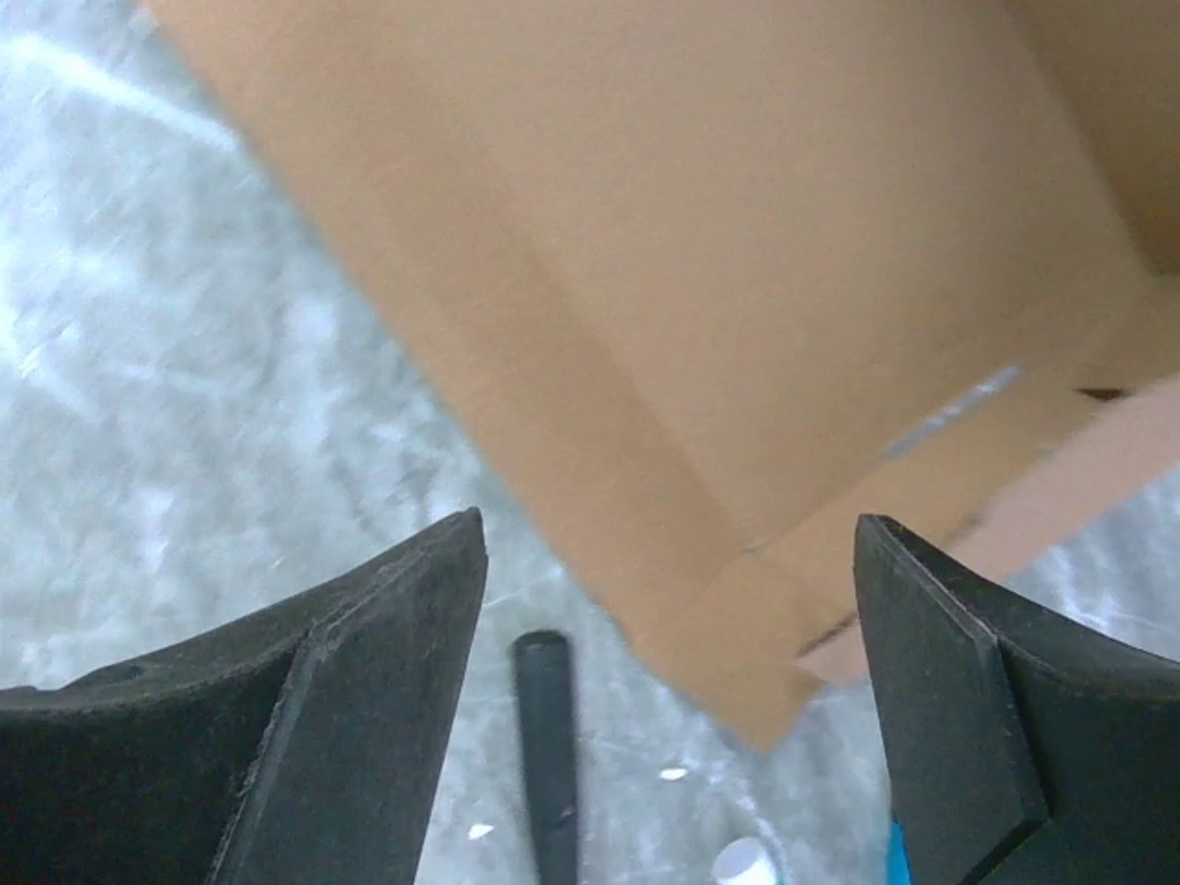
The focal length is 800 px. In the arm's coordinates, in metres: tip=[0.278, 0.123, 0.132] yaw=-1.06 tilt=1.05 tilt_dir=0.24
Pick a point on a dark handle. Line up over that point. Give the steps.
Dark handle: at (541, 649)
Going straight down, the gripper lands at: (519, 538)
Gap right in the image ≈ 0.006 m
Gap up in the image ≈ -0.036 m
Image right, in the arm's axes = (cos(yaw), sin(yaw)) = (cos(-1.06), sin(-1.06)) = (0.489, -0.872)
Image up, in the arm's axes = (-sin(yaw), cos(yaw)) = (0.872, 0.489)
Move = gap right × image right + gap up × image up = 0.006 × (0.489, -0.872) + (-0.036) × (0.872, 0.489) = (-0.028, -0.023) m
Goal = tip + move = (0.278, 0.123) + (-0.028, -0.023) = (0.250, 0.100) m
Distance to move = √((-0.028)² + (-0.023)²) = 0.036 m
Lined up before the move (within 0.02 m)? 0.036 ≥ 0.02, so no
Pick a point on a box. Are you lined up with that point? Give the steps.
Box: at (808, 262)
Going straight down, the gripper lands at: (519, 538)
Gap right in the image ≈ 0.094 m
Gap up in the image ≈ 0.098 m
Image right, in the arm's axes = (cos(yaw), sin(yaw)) = (cos(-1.06), sin(-1.06)) = (0.489, -0.872)
Image up, in the arm's axes = (-sin(yaw), cos(yaw)) = (0.872, 0.489)
Move = gap right × image right + gap up × image up = 0.094 × (0.489, -0.872) + 0.098 × (0.872, 0.489) = (0.131, -0.034) m
Goal = tip + move = (0.278, 0.123) + (0.131, -0.034) = (0.409, 0.089) m
Distance to move = √(0.131² + (-0.034)²) = 0.135 m
Lined up (within 0.02 m)? 0.135 ≥ 0.02, so no
